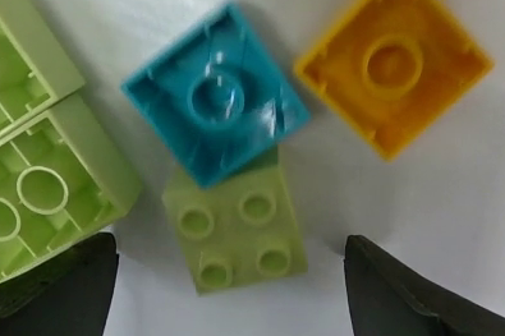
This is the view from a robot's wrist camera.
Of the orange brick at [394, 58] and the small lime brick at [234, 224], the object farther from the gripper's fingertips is the orange brick.
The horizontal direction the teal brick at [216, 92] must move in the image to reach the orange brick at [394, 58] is right.
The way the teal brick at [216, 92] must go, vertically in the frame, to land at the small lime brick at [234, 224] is down.
